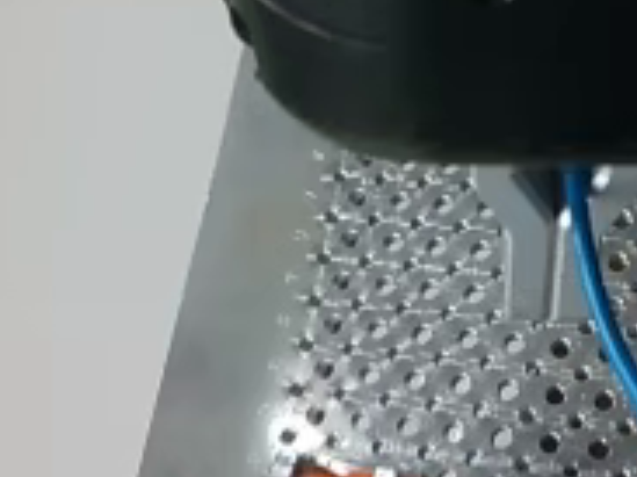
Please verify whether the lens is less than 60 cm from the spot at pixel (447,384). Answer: yes
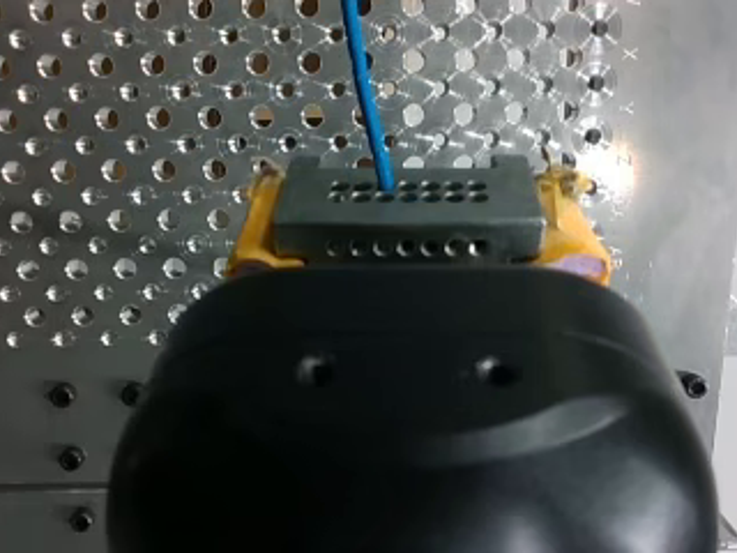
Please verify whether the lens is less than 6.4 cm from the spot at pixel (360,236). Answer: no
